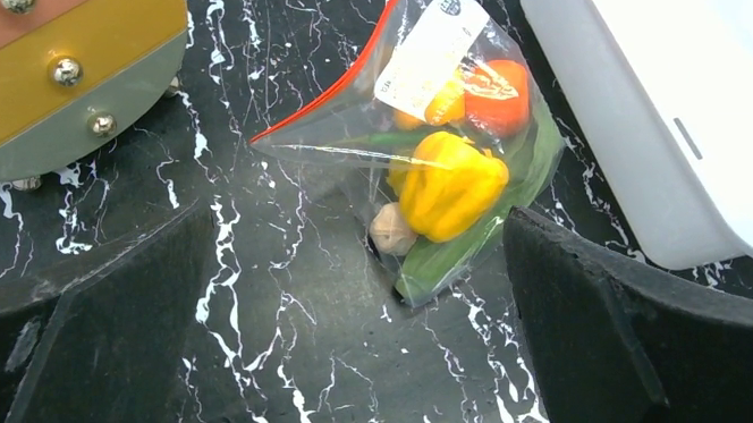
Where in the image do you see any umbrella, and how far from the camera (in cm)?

can't see any umbrella

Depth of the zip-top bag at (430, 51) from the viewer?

42.9 cm

